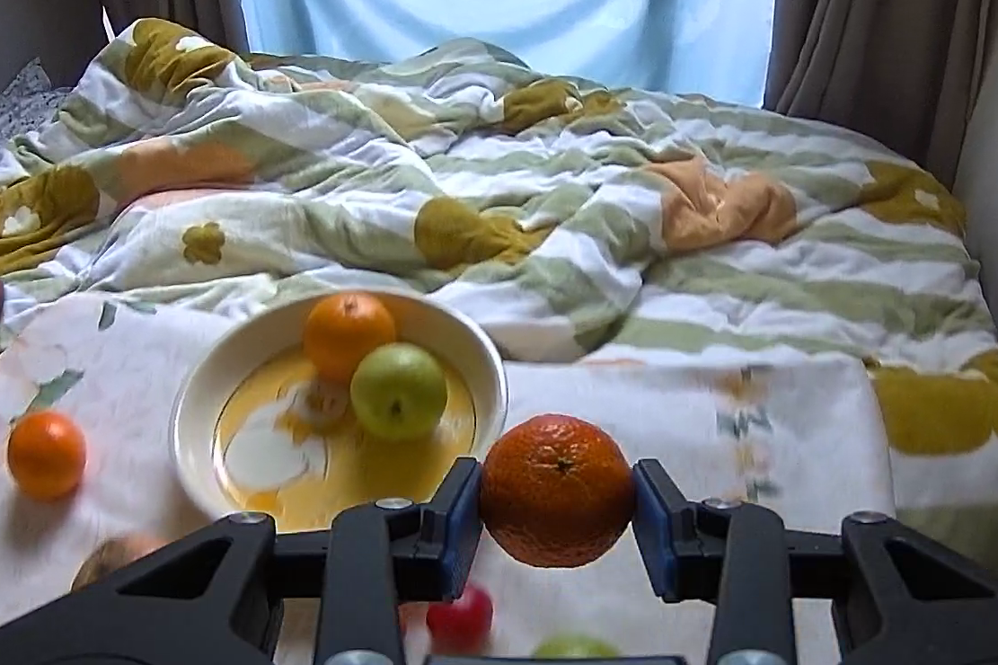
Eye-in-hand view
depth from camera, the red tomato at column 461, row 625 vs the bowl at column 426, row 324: closer
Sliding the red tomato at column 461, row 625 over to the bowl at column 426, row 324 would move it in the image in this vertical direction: up.
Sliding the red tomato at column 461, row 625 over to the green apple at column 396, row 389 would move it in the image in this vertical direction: up.
